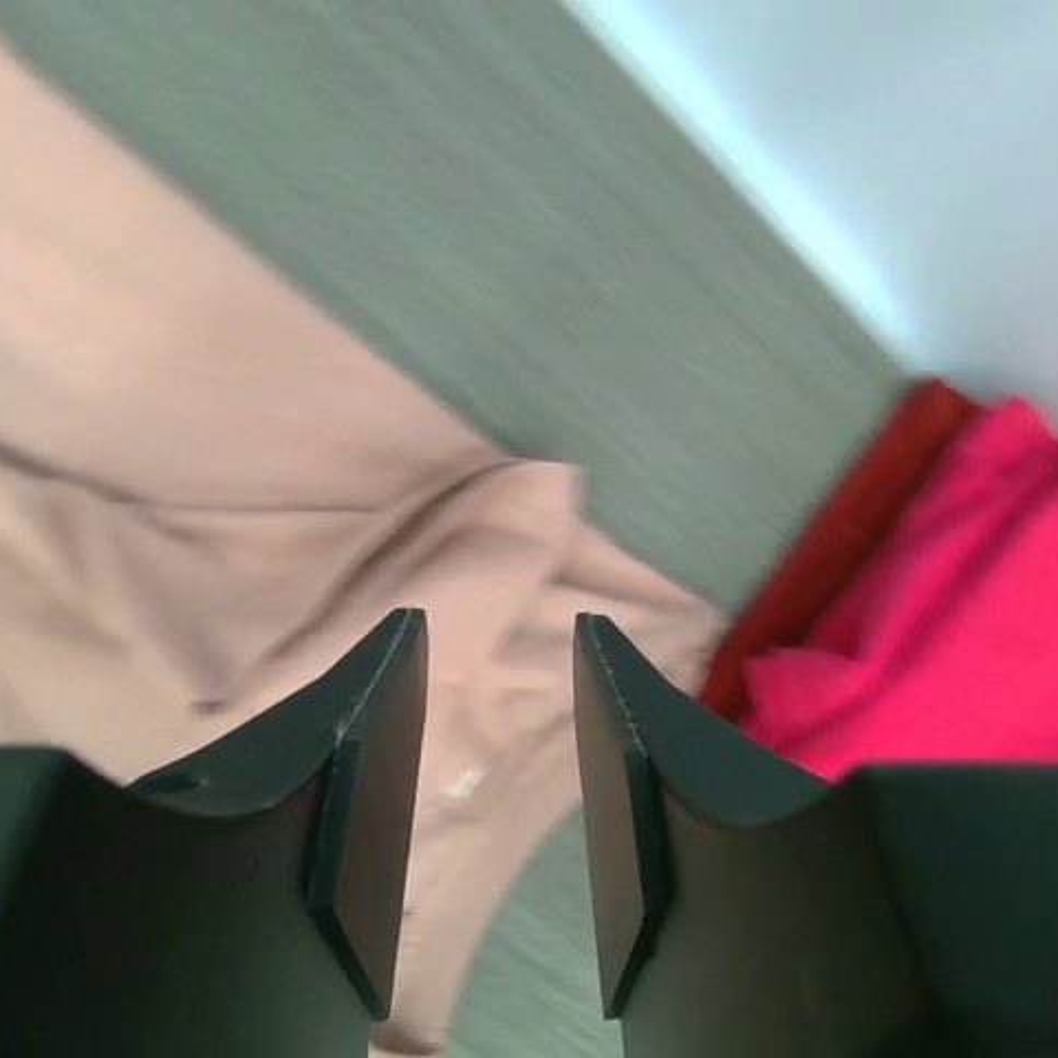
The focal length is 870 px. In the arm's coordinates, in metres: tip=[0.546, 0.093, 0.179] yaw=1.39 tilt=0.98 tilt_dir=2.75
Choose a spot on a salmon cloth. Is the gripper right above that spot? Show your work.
Salmon cloth: at (69, 441)
Going straight down, the gripper lands at: (365, 609)
Error right in the picture ≈ -0.096 m
Error up in the picture ≈ 0.053 m
Picture right, in the arm's axes = (cos(yaw), sin(yaw)) = (cos(1.39), sin(1.39)) = (0.180, 0.984)
Picture up, in the arm's axes = (-sin(yaw), cos(yaw)) = (-0.984, 0.180)
Move = error right · picture right + error up · picture up = -0.096 · (0.180, 0.984) + 0.053 · (-0.984, 0.180) = (-0.069, -0.085) m
Goal = tip + move = (0.546, 0.093) + (-0.069, -0.085) = (0.477, 0.008) m
Distance to move = √((-0.069)² + (-0.085)²) = 0.109 m
Lined up (within 0.02 m)? 0.109 ≥ 0.02, so no
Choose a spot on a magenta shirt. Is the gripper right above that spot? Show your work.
Magenta shirt: at (995, 594)
Going straight down, the gripper lands at: (365, 609)
Error right in the picture ≈ 0.214 m
Error up in the picture ≈ 0.007 m
Picture right, in the arm's axes = (cos(yaw), sin(yaw)) = (cos(1.39), sin(1.39)) = (0.180, 0.984)
Picture up, in the arm's axes = (-sin(yaw), cos(yaw)) = (-0.984, 0.180)
Move = error right · picture right + error up · picture up = 0.214 · (0.180, 0.984) + 0.007 · (-0.984, 0.180) = (0.032, 0.212) m
Goal = tip + move = (0.546, 0.093) + (0.032, 0.212) = (0.578, 0.305) m
Distance to move = √(0.032² + 0.212²) = 0.214 m
Lined up (within 0.02 m)? 0.214 ≥ 0.02, so no
